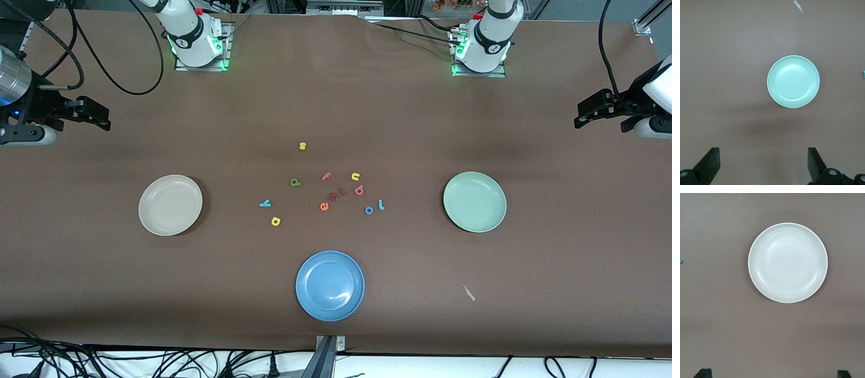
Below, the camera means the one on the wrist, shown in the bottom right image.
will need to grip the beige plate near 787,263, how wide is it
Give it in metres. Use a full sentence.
For the beige plate near 787,263, the width is 0.198 metres.
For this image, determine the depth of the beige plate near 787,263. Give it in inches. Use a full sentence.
The estimated depth of the beige plate near 787,263 from the camera is 21.5 inches.
